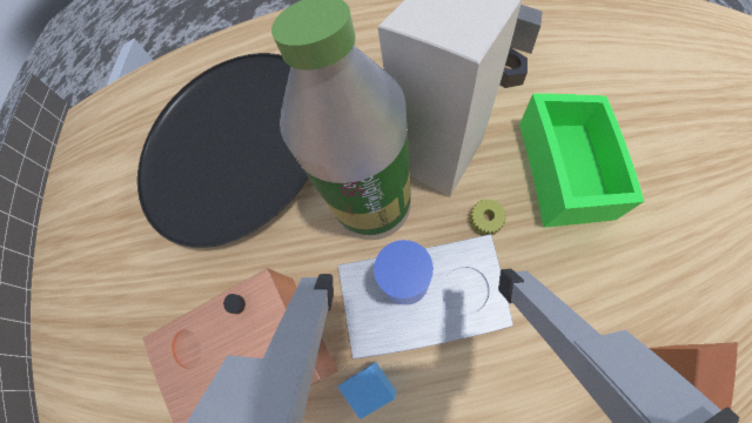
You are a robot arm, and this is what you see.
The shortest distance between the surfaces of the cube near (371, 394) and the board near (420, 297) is 0.005 metres.
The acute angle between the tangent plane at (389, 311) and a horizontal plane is 0°.
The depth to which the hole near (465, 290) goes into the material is 0.004 metres.
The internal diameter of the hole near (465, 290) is 0.038 metres.
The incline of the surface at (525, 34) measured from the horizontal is 90°.
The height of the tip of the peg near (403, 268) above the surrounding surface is 0.065 metres.
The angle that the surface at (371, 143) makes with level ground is 63°.
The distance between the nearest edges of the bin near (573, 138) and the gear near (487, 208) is 0.036 metres.
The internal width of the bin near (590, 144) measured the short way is 0.062 metres.
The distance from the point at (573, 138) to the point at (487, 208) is 0.122 metres.
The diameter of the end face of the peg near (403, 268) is 0.034 metres.
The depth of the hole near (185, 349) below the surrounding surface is 0.004 metres.
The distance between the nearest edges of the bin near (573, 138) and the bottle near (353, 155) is 0.113 metres.
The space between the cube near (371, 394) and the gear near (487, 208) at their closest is 0.131 metres.
